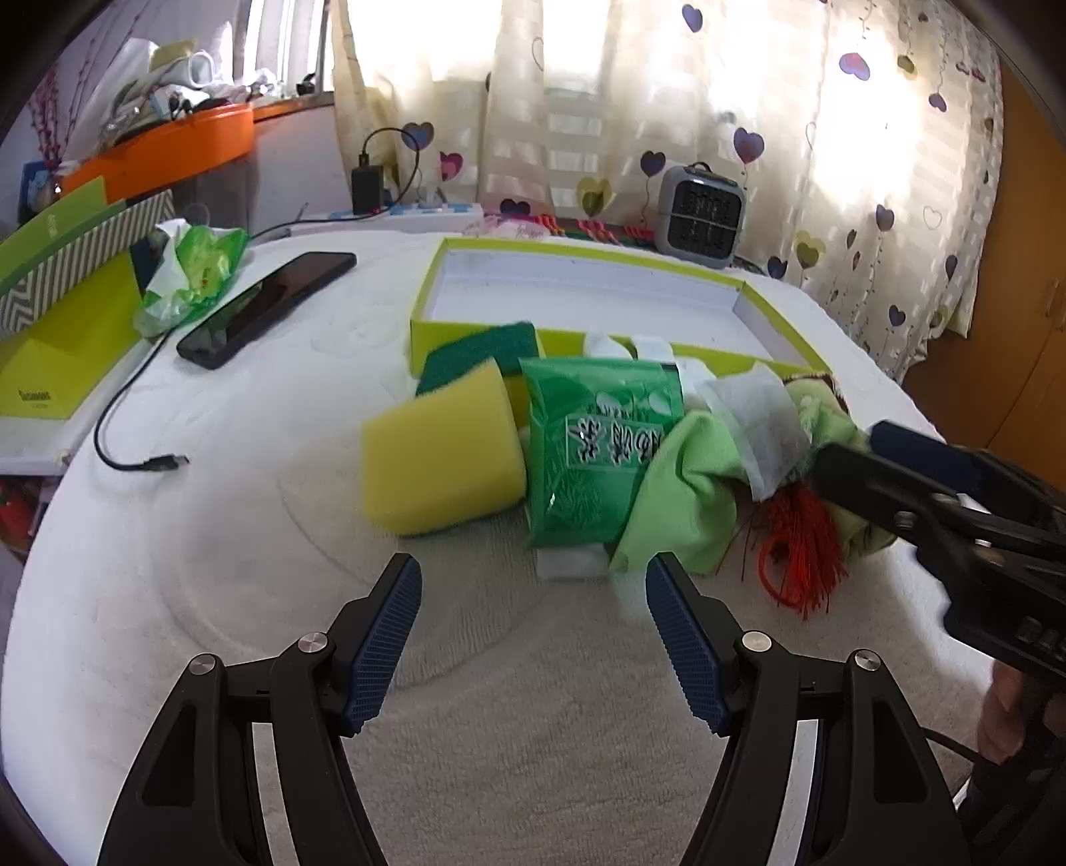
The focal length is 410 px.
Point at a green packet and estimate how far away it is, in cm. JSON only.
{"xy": [600, 453], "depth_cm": 14.3}
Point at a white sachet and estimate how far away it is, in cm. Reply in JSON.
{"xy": [760, 420], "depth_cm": 14.6}
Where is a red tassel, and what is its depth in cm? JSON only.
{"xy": [800, 553], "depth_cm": 14.4}
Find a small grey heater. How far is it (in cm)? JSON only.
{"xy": [700, 214], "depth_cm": 43.1}
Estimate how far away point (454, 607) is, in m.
0.134
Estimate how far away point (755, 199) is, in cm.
52.5
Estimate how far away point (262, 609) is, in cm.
11.9
